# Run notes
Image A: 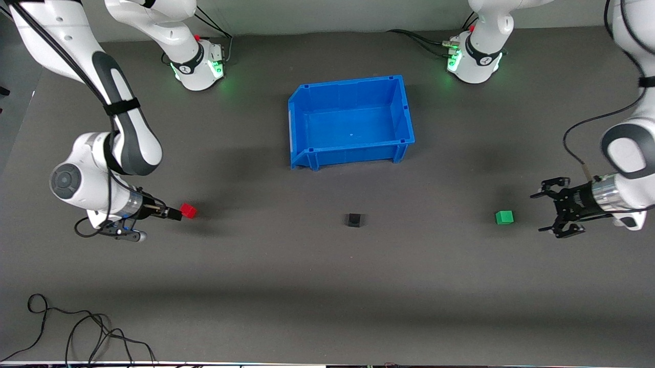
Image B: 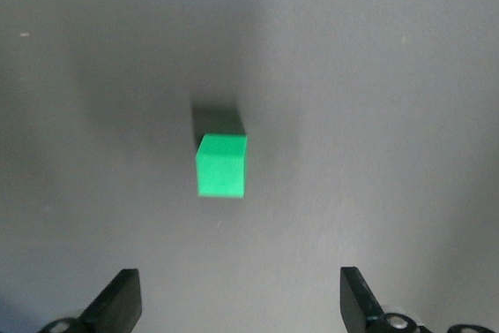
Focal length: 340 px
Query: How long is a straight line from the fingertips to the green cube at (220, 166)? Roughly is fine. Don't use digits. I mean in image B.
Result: four inches
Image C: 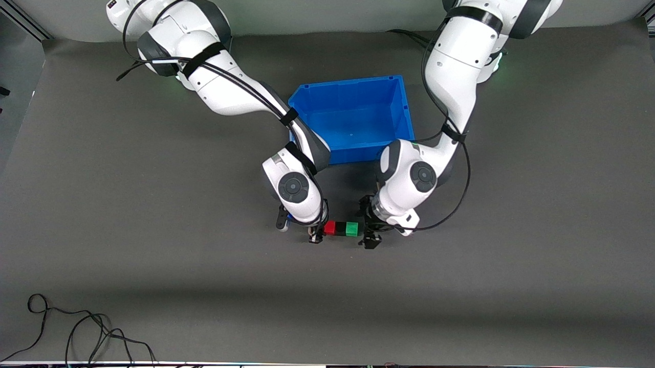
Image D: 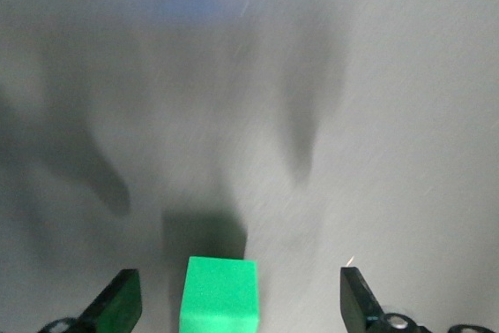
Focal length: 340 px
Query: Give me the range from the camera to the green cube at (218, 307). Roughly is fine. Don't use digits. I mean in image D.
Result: six inches
